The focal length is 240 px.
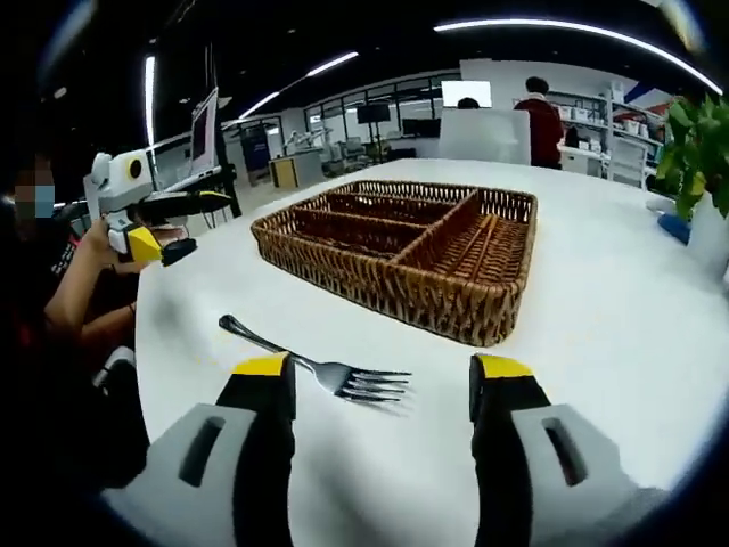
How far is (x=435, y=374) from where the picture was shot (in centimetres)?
14.1

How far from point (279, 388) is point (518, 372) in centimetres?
9.5

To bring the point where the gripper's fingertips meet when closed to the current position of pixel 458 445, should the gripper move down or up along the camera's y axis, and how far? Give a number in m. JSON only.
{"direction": "down", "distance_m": 0.047}

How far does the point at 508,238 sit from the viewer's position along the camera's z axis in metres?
0.278

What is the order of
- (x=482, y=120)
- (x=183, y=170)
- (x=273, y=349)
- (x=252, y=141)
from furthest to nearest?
(x=252, y=141) → (x=183, y=170) → (x=482, y=120) → (x=273, y=349)

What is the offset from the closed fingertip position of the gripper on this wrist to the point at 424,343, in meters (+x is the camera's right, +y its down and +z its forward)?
(0.024, 0.010, 0.039)

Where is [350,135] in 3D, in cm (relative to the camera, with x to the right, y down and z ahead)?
(-58.9, -270.3, 494.7)

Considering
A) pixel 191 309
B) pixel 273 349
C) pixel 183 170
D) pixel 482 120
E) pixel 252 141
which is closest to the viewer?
pixel 273 349

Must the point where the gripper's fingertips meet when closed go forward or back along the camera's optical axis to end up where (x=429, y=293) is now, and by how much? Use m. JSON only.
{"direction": "forward", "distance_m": 0.034}

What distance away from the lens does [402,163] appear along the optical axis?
985mm

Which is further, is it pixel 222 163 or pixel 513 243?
pixel 222 163

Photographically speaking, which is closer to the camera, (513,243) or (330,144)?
(513,243)

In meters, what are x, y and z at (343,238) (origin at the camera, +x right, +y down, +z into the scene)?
(-0.044, -0.022, 0.323)

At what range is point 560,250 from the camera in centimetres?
24.5

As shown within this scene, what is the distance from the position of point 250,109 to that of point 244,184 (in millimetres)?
1871

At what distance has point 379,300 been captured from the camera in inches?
7.79

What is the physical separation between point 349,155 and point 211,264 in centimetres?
491.3

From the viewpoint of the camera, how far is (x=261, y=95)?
13.369ft

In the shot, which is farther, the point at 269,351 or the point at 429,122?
the point at 429,122

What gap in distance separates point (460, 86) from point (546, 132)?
3.815 feet

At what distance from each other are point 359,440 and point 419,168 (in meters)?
0.855

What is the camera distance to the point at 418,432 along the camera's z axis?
0.349ft

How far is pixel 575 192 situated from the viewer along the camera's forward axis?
455mm

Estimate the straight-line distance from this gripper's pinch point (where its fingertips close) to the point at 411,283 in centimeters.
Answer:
5.5

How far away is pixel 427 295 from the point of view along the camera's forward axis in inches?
6.44

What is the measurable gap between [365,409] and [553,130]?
2.132m

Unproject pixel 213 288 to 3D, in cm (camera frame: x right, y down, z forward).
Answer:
(-22.3, 4.6, 27.4)
